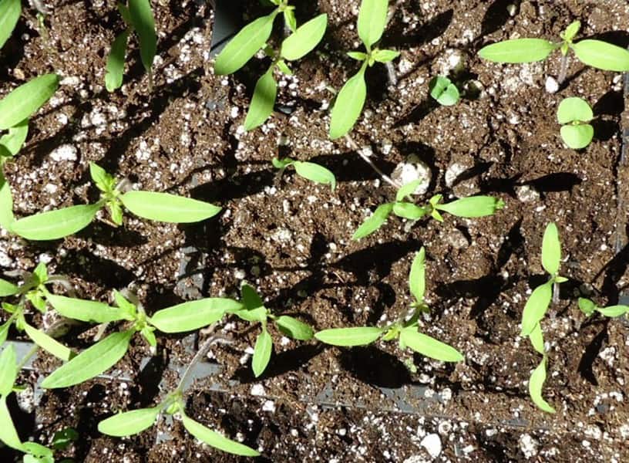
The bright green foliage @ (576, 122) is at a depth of twenty-seven centimetres.
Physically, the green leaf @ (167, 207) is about two centimetres in length.
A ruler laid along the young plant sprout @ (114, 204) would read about five centimetres.
